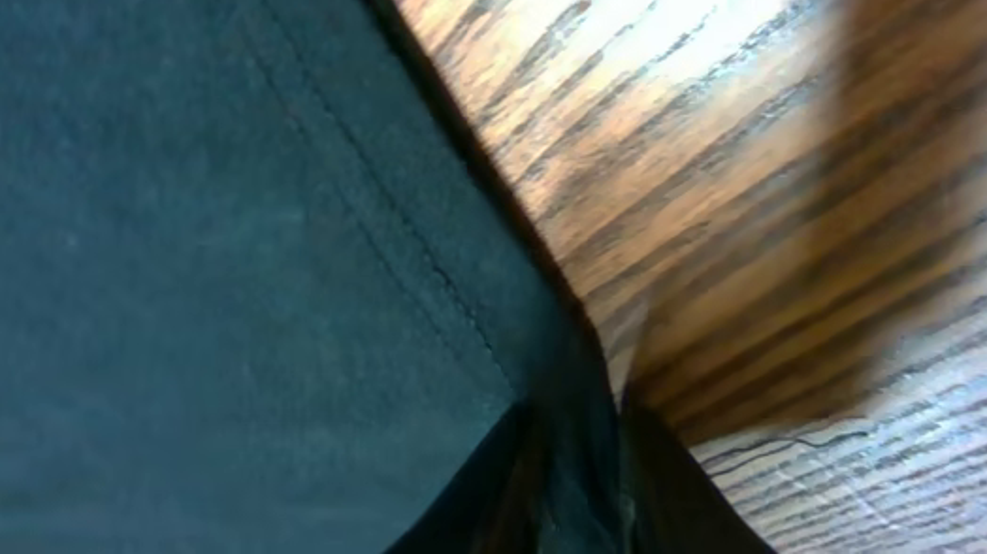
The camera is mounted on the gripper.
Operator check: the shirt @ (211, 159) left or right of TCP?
Left.

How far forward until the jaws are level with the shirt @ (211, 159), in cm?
Still 0.9 cm.

